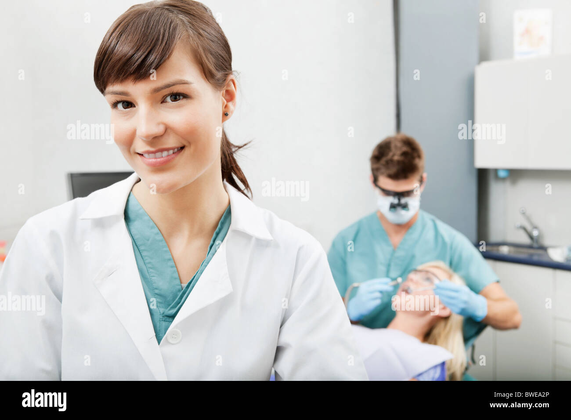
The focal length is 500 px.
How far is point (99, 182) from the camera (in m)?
1.36
